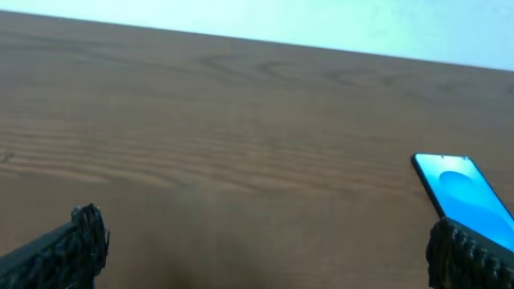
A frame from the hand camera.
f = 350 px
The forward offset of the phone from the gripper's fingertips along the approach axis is 8.2 inches.
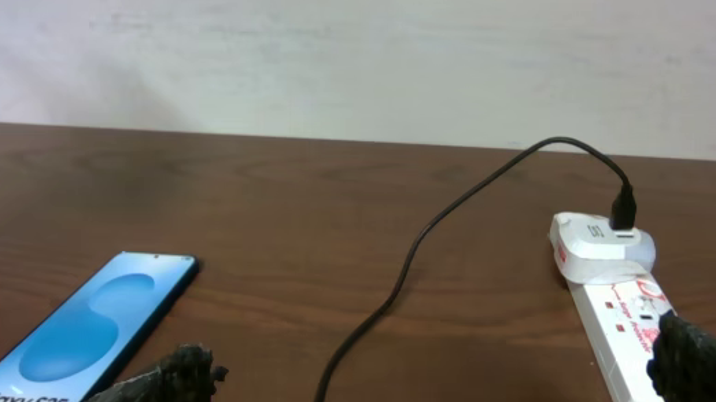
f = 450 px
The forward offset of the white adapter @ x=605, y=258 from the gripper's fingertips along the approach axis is 8.0 inches.
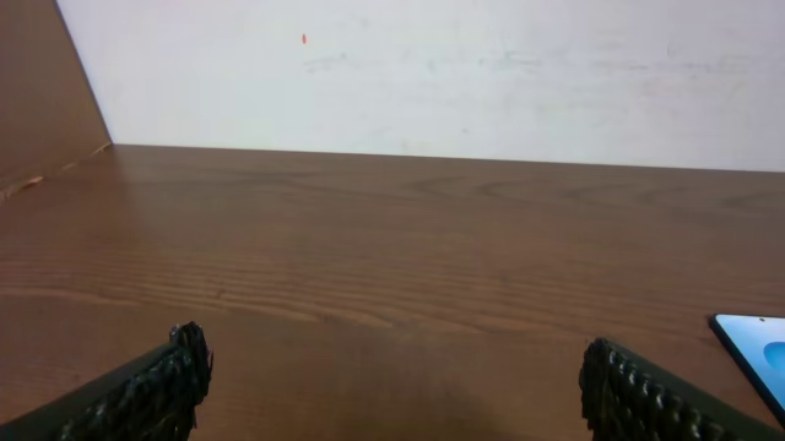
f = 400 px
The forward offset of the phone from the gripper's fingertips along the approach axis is 6.5 inches.
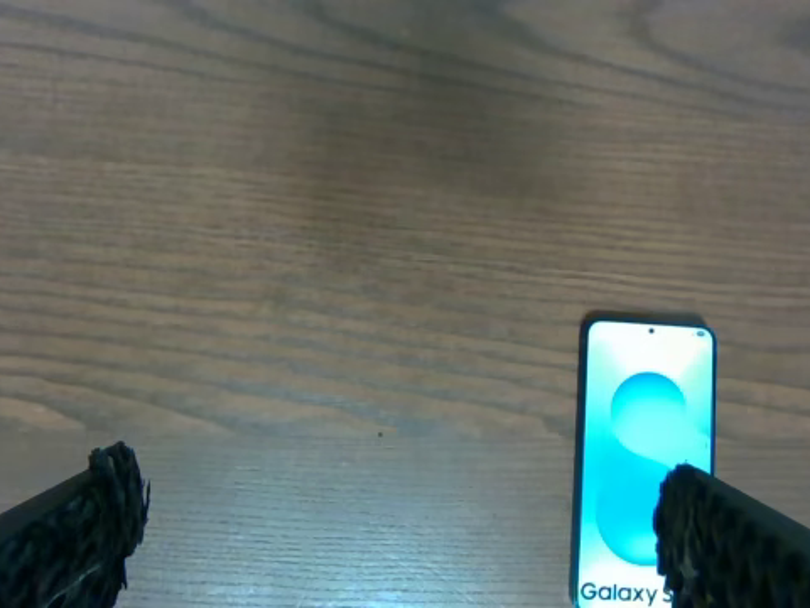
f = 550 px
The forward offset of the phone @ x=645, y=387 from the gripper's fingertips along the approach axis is 7.0 inches.
